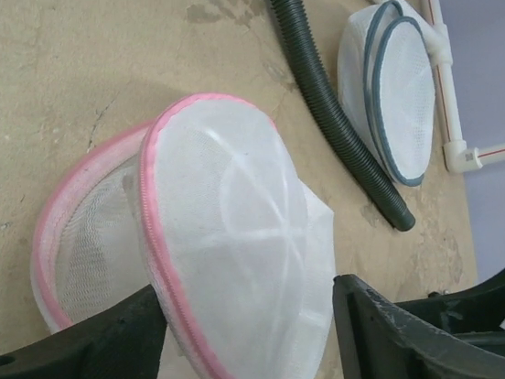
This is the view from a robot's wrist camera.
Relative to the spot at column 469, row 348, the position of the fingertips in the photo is higher.
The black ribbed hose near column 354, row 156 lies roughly 9.7 in from the fingertips.
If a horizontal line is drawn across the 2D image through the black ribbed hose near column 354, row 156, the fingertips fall below it.
